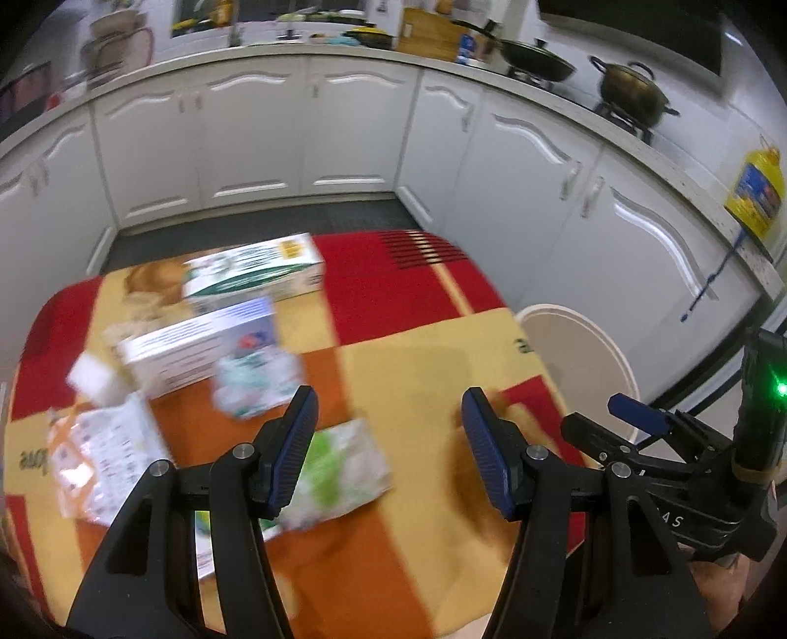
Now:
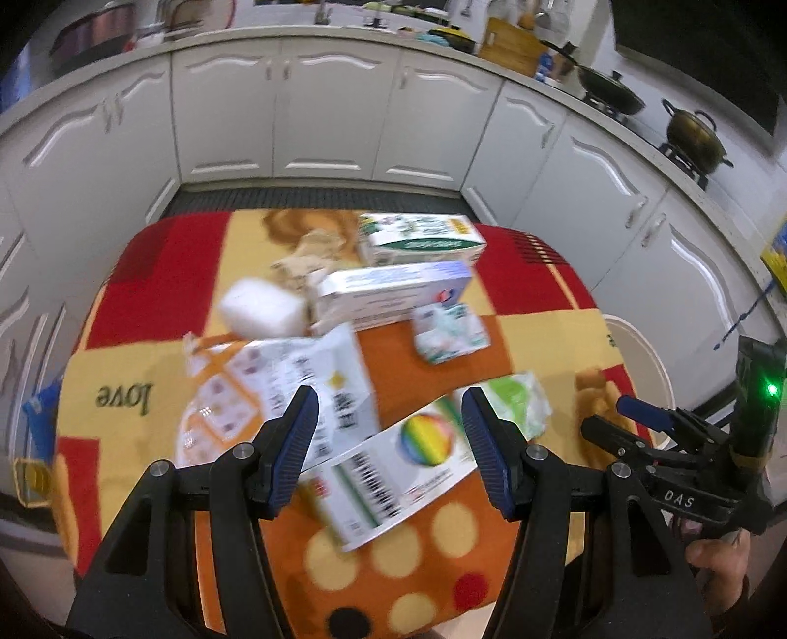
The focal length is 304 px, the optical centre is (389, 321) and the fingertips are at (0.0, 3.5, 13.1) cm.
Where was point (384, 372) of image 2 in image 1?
[199, 431]
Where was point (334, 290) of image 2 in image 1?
[131, 358]
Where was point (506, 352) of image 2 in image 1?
[344, 392]
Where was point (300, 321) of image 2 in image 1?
[118, 389]
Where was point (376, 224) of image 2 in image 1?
[194, 271]
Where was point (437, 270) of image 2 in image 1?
[230, 316]
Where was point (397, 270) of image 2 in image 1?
[189, 325]
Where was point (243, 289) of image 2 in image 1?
[80, 363]
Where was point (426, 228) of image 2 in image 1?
[246, 262]
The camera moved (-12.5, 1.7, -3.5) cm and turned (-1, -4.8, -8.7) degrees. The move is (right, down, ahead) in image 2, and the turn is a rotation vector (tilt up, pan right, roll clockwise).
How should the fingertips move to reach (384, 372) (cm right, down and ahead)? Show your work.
Same point in image 1: (199, 431)
Lens distortion: too large to triangulate
Estimated depth ≈ 21.9 cm
Right of the camera = (x - centre x) · depth / focal length = (384 - 389) · 21.9 / 304 = -0.4 cm
Down from the camera = (y - centre y) · depth / focal length = (372 - 321) · 21.9 / 304 = 3.7 cm
From the fingertips = (right, down, depth) - fingertips = (-0.4, 3.7, 21.9) - (0.0, 3.5, 13.1) = (-0.4, 0.2, 8.8) cm
Would closing now pinch that exact spot? no
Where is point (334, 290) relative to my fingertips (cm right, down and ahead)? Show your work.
Same point in image 1: (131, 358)
Lens distortion: too large to triangulate
Estimated depth ≈ 19.8 cm
Right of the camera = (x - centre x) · depth / focal length = (334 - 389) · 19.8 / 304 = -3.6 cm
Down from the camera = (y - centre y) · depth / focal length = (290 - 321) · 19.8 / 304 = -2.0 cm
From the fingertips = (right, down, depth) - fingertips = (-3.6, -2.0, 19.8) - (0.0, 3.5, 13.1) = (-3.6, -5.5, 6.7) cm
Would closing now pinch that exact spot? no
